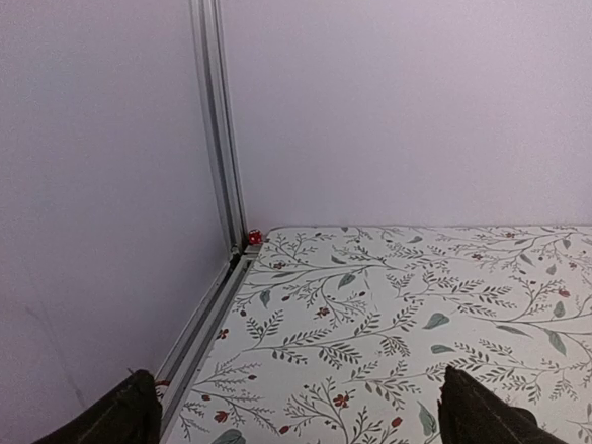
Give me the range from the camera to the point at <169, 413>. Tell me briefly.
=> Roughly 25.1 centimetres.
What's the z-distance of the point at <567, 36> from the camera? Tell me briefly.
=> It's roughly 33.3 centimetres from the lens.
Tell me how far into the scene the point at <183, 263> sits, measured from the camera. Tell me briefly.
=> Depth: 40.6 centimetres.
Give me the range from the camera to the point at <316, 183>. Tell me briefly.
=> Around 50.3 centimetres.
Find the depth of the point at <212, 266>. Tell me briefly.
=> Maybe 48.3 centimetres.
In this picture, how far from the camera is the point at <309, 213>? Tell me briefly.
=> I'd say 52.7 centimetres.
